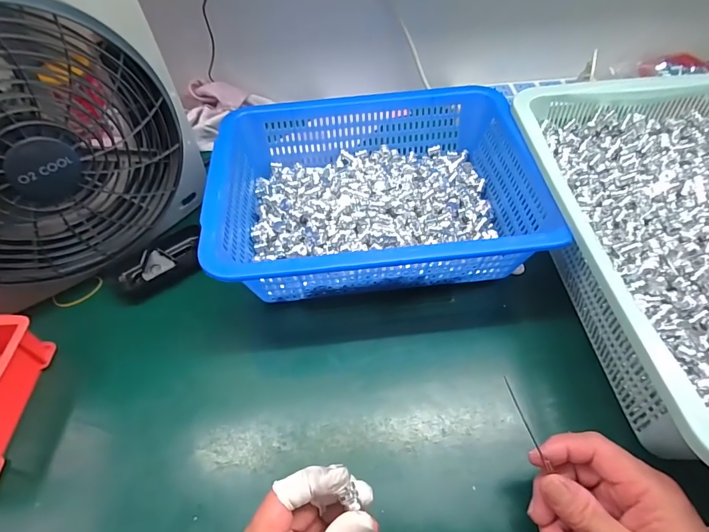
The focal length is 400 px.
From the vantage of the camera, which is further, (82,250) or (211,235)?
(82,250)

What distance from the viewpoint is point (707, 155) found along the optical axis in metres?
0.481

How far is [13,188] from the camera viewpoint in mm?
354

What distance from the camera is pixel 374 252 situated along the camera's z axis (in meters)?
0.347

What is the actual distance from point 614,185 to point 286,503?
0.460 metres

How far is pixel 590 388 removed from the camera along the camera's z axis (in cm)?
38.8

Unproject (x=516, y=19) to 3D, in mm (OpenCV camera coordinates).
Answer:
(307, -467, 753)

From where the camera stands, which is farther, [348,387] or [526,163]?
[526,163]

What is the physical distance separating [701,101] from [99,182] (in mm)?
716

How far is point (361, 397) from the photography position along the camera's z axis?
0.378 m

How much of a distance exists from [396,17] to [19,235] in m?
0.761

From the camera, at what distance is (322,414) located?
14.55 inches

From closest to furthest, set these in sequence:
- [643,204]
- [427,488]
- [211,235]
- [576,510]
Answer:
[576,510], [427,488], [211,235], [643,204]

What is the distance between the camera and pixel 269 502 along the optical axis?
254mm

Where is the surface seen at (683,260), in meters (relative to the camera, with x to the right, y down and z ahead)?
(0.296, -0.005, 0.358)

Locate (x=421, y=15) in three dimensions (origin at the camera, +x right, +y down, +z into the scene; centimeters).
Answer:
(13.8, -51.4, 81.7)

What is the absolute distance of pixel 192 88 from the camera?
60.5 centimetres

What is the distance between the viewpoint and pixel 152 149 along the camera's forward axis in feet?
1.408

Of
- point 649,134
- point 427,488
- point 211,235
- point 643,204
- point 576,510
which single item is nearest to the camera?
point 576,510

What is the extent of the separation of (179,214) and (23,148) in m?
0.175

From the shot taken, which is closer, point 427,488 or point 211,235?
point 427,488

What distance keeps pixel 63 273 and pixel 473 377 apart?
1.470 feet

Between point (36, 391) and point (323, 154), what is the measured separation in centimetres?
41.4
